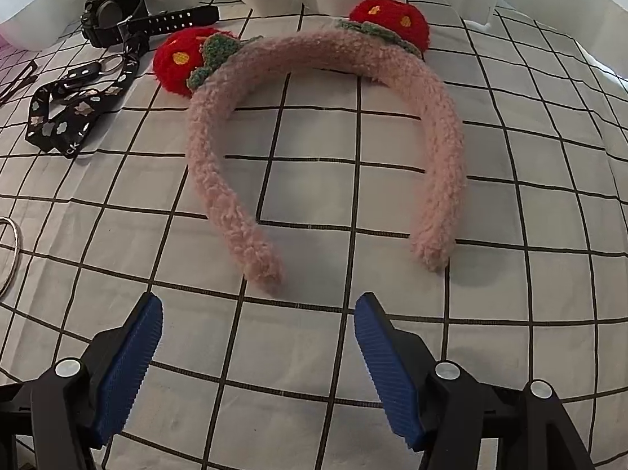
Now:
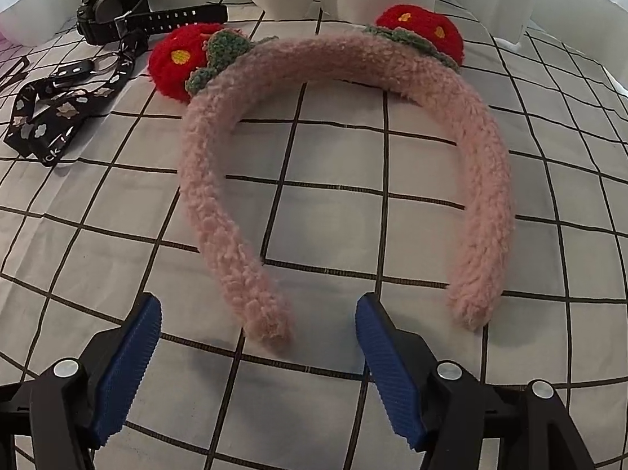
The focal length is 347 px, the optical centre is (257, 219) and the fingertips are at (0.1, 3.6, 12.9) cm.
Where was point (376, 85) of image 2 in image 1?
[350, 72]
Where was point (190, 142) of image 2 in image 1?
[194, 129]
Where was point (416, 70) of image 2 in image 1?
[382, 57]
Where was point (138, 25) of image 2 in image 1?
[139, 28]
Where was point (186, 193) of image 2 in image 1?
[193, 170]
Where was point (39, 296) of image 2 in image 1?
[71, 268]
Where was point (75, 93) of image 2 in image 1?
[87, 93]
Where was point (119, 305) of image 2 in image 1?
[141, 267]
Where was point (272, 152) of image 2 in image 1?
[262, 133]
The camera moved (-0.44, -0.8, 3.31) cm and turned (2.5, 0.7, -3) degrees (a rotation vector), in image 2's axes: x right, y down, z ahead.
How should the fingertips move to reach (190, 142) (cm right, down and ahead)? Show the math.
In image 1: (194, 129)
Lens distortion: small
Corrected for the turn = (194, 129) rotated by (-2.5, -0.7, 3) degrees = (195, 142)
Parallax in x = 195 − 190 = 5 px, too small to triangulate
Depth ≈ 13.6 cm
Right of the camera = (x − centre x) × depth / focal length = (190 − 257) × 13.6 / 347 = -2.6 cm
Down from the camera = (y − centre y) × depth / focal length = (142 − 219) × 13.6 / 347 = -3.0 cm
From the fingertips = (right, down, depth) − fingertips = (-2.6, -3.0, 13.6) − (0.1, 3.6, 12.9) = (-2.7, -6.6, 0.7) cm
Between the fingers? no
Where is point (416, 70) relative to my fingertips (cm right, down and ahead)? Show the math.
In image 1: (382, 57)
Lens distortion: too large to triangulate
Depth ≈ 15.0 cm
Right of the camera ≈ 8.0 cm
Down from the camera ≈ -7.5 cm
From the fingertips = (right, down, depth) − fingertips = (8.0, -7.5, 15.0) − (0.1, 3.6, 12.9) = (7.9, -11.1, 2.1) cm
Between the fingers? no
